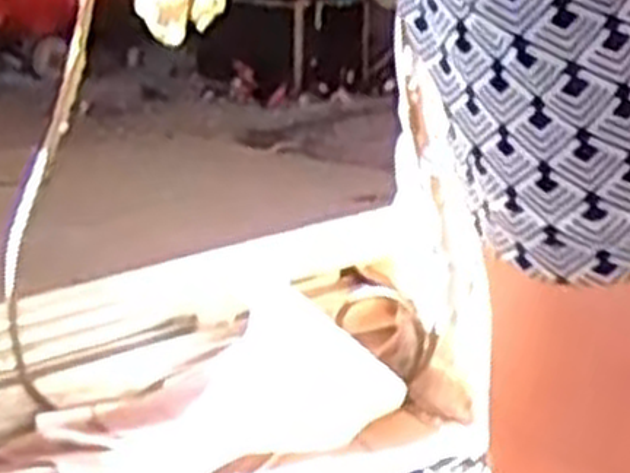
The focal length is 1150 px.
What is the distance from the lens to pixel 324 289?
1398 mm

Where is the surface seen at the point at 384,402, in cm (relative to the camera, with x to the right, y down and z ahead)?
(8.2, 19.5, 134.4)

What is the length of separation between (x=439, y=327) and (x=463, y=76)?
3.194 feet

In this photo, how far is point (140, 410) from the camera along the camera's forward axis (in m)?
1.288

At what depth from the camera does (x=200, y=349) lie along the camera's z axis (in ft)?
4.414

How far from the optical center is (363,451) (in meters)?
1.230

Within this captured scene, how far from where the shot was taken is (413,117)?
1.209 m

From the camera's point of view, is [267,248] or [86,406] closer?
[86,406]

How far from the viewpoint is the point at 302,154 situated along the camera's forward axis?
281.2 centimetres

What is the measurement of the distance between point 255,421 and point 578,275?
3.280 feet

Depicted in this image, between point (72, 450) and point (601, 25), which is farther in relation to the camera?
point (72, 450)

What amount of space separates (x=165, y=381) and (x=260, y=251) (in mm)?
199

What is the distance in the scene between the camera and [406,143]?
122.7 centimetres

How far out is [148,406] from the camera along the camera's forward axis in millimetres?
1292

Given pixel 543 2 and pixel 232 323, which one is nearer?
pixel 543 2

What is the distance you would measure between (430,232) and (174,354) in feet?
1.097

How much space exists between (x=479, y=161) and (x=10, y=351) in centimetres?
103.5

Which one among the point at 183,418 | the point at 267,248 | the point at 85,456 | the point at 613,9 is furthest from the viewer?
the point at 267,248

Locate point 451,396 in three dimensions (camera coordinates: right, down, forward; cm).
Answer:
(14.9, 17.4, 123.7)

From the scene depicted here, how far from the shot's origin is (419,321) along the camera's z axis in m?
1.266

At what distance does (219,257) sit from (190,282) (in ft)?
0.151

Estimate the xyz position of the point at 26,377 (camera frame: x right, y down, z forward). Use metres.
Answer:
(-0.305, 0.150, 1.240)

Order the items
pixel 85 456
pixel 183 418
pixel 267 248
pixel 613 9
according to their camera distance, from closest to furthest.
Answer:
pixel 613 9
pixel 85 456
pixel 183 418
pixel 267 248
